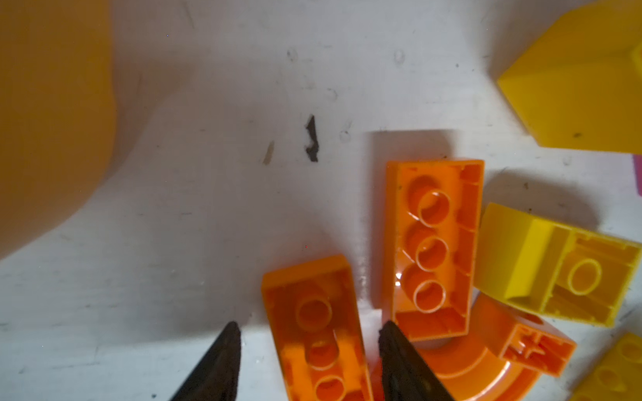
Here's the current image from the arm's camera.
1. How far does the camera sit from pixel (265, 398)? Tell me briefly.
118mm or so.
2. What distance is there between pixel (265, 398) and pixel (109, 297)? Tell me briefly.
~74mm
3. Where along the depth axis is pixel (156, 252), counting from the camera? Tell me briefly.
Maybe 95mm.
